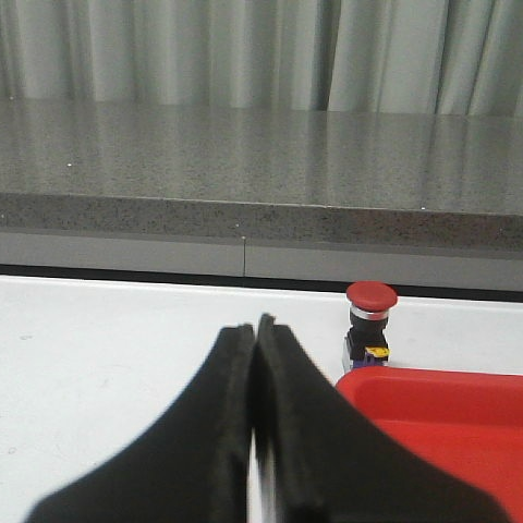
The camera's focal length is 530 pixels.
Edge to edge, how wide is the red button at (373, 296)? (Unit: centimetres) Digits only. 3.8
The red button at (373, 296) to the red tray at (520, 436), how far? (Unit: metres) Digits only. 0.137
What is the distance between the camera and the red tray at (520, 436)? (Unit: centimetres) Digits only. 37.7
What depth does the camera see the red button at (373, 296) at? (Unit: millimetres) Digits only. 404
